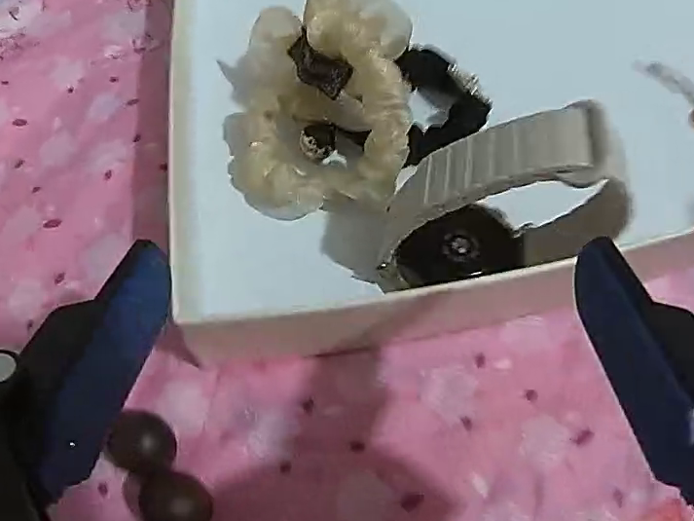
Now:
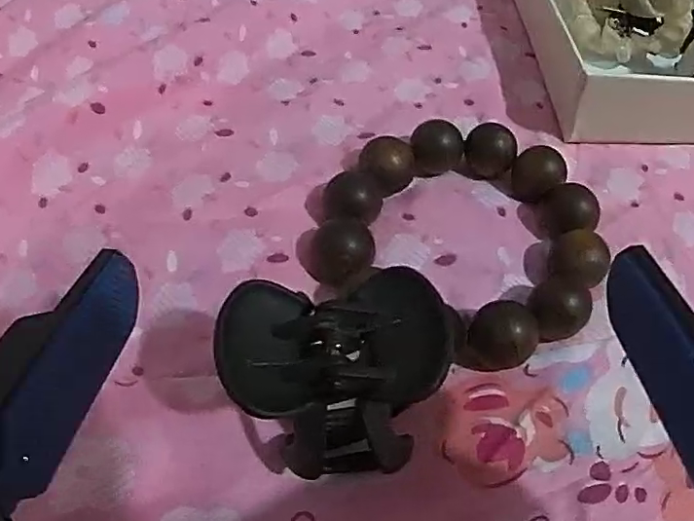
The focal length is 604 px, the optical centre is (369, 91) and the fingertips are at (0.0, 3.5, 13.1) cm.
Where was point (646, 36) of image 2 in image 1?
[347, 165]
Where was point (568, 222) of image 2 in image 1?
out of view
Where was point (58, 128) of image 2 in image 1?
out of view
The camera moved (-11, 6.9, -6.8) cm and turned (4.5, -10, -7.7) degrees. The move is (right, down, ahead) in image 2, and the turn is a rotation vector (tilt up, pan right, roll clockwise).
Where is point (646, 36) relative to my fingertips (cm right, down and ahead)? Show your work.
In image 1: (347, 165)
Lens distortion: too large to triangulate
Estimated depth ~ 27.1 cm
Right of the camera ~ 13.5 cm
Down from the camera ~ -2.7 cm
Offset = (right, down, depth) - fingertips = (13.5, -2.7, 27.1) - (0.0, 3.5, 13.1) = (13.5, -6.2, 14.0) cm
Between the fingers? no
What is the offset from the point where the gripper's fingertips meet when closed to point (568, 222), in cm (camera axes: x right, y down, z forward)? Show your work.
In image 1: out of view, so can't triangulate
Estimated depth ~ 18.3 cm
Right of the camera ~ 6.4 cm
Down from the camera ~ 4.2 cm
Offset = (right, down, depth) - fingertips = (6.4, 4.2, 18.3) - (0.0, 3.5, 13.1) = (6.4, 0.7, 5.2) cm
Between the fingers? no
